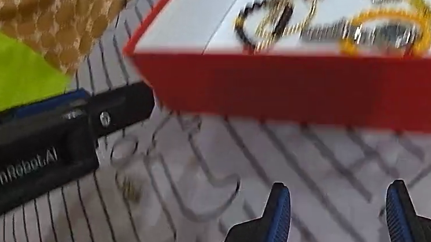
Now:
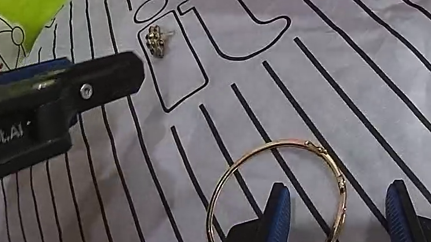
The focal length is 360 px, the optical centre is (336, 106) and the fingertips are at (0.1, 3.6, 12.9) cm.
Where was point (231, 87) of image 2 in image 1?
out of view
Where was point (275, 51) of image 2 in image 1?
[228, 213]
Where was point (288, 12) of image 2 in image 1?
[238, 172]
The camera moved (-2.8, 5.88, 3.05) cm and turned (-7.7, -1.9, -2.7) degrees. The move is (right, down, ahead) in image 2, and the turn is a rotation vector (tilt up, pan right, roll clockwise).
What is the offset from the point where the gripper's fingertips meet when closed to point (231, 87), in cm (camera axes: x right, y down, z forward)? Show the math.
Match in image 1: out of view, so can't triangulate
Estimated depth ~ 16.6 cm
Right of the camera ~ -5.0 cm
Down from the camera ~ -0.9 cm
From the fingertips = (right, down, depth) - fingertips = (-5.0, -0.9, 16.6) - (0.1, 3.6, 12.9) = (-5.1, -4.5, 3.7) cm
If I closed now, would that point be between the fingertips? no
